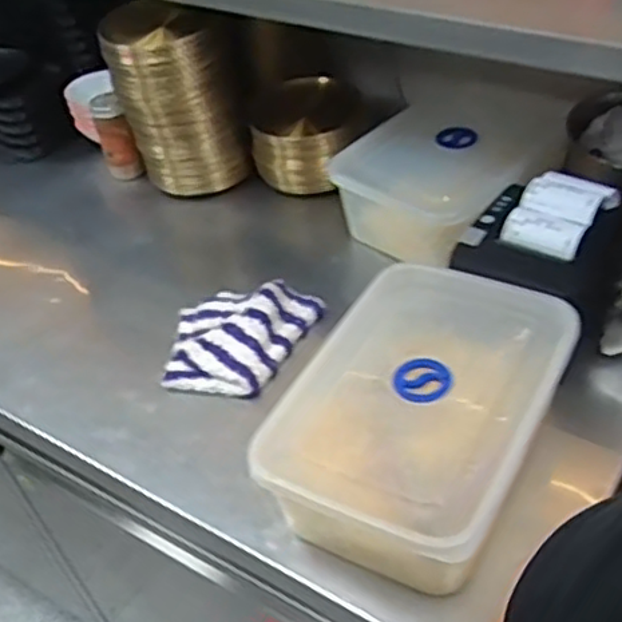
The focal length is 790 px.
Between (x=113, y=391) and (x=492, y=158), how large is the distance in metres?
0.562

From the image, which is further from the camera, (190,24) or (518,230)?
(190,24)

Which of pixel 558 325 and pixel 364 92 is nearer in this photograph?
pixel 558 325

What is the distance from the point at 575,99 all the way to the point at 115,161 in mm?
691

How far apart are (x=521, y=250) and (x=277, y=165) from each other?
0.455 metres

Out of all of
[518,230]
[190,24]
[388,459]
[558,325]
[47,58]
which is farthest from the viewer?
[47,58]

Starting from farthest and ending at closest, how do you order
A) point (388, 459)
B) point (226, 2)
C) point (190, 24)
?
1. point (190, 24)
2. point (226, 2)
3. point (388, 459)

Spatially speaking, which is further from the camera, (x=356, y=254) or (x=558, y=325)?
(x=356, y=254)

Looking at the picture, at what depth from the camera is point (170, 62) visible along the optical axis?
110.1cm

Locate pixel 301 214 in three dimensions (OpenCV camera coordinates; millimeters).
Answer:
(-13, -145, 1196)

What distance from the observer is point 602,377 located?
33.63 inches

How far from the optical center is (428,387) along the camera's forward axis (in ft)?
2.327

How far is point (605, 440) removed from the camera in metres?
0.885

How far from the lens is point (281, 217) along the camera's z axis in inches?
47.23

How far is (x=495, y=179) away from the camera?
0.988 metres

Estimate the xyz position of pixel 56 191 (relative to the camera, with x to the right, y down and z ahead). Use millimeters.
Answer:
(-431, -202, 1374)

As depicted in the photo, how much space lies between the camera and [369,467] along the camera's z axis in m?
0.657

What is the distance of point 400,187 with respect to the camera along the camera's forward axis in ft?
2.993

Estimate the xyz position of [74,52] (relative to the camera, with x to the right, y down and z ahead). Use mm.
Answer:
(-406, -445, 1393)

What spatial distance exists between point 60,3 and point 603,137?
0.890 metres

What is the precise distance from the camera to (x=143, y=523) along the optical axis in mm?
869

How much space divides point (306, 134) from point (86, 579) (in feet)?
2.541

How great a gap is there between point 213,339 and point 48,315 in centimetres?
25.9
